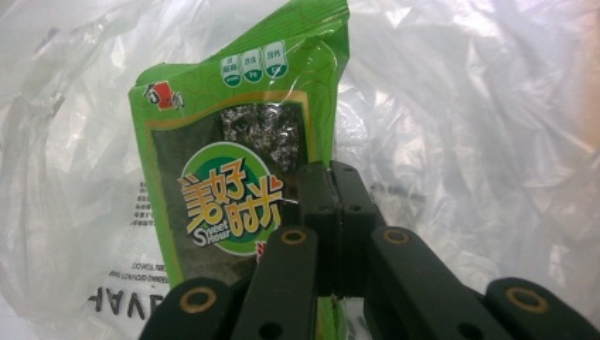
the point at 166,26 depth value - 22.6 cm.
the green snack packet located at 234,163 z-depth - 12.3 cm.
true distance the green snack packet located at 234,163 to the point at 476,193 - 11.7 cm.
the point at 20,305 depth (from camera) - 20.6 cm.
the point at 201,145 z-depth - 12.6 cm.
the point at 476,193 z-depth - 15.0 cm.
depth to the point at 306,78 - 10.8 cm.
